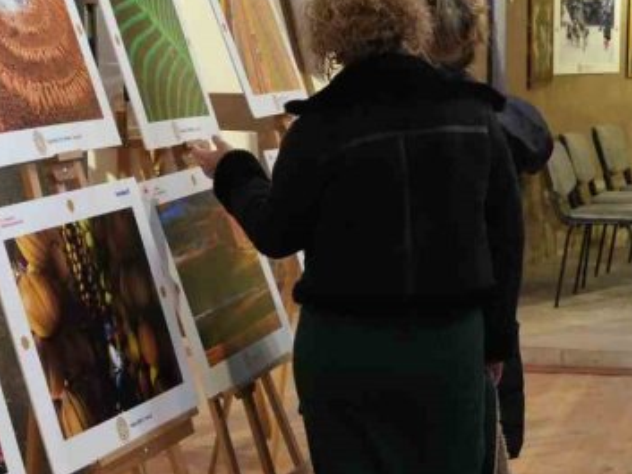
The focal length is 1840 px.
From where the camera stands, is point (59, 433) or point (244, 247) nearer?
point (59, 433)

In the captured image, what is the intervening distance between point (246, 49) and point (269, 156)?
0.36 m

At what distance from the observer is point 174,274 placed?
3.65 metres

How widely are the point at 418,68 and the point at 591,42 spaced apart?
26.1ft

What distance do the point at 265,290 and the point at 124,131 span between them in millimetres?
1026

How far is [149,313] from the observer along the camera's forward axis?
3517 millimetres

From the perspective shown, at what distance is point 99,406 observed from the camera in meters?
3.27

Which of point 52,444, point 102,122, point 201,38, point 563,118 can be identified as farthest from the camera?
point 563,118

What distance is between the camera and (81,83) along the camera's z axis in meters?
3.63

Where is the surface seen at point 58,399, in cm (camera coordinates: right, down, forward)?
(-45, 28, 317)

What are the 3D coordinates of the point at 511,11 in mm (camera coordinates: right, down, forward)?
(1075, -1243, 10227)

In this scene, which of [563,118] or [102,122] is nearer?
[102,122]

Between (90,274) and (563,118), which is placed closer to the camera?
(90,274)

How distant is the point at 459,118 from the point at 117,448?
2.84ft

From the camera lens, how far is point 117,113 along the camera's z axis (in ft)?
15.6

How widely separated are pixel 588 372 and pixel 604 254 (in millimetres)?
3358

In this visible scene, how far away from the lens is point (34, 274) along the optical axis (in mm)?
3191

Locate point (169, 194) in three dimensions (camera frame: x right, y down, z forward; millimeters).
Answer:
(-298, -87, 3725)

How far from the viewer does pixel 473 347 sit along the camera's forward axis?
3455mm

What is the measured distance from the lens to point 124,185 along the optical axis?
11.6ft

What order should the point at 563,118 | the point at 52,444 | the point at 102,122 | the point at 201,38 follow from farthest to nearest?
the point at 563,118 > the point at 201,38 > the point at 102,122 > the point at 52,444

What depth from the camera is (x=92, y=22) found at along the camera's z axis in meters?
6.54

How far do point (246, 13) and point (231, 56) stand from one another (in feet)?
1.22
